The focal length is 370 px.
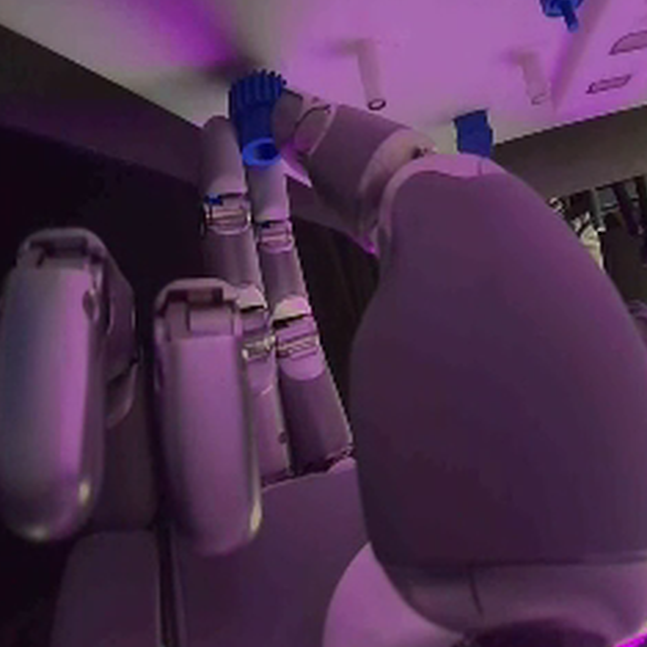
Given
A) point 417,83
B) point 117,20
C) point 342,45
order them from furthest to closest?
point 417,83 > point 342,45 > point 117,20

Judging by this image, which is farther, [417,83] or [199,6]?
[417,83]

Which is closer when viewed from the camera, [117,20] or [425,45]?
[117,20]

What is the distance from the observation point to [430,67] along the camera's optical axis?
128 millimetres

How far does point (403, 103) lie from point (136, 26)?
117 millimetres

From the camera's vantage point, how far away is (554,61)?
0.416ft

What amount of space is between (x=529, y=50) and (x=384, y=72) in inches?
2.53

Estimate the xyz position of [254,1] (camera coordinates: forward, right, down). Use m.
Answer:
(0.084, -0.020, -0.069)

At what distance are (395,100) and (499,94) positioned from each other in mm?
57

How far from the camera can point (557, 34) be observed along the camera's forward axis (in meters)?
0.11

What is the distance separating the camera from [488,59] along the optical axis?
0.410ft

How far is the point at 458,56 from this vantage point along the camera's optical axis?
12.2cm

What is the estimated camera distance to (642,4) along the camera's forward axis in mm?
76

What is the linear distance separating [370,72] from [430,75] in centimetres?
4.1

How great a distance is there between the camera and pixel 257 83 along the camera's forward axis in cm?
11.0

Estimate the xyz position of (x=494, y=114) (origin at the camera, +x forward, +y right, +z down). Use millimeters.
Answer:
(177, 95, -92)

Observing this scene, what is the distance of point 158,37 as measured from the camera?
0.289ft

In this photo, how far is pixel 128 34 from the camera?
0.08 m

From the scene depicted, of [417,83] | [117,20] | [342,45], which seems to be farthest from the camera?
[417,83]

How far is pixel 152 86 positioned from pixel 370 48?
7.6 cm

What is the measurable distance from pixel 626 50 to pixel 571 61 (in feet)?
0.08

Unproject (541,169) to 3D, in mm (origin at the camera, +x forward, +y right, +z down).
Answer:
(319, 220, -121)
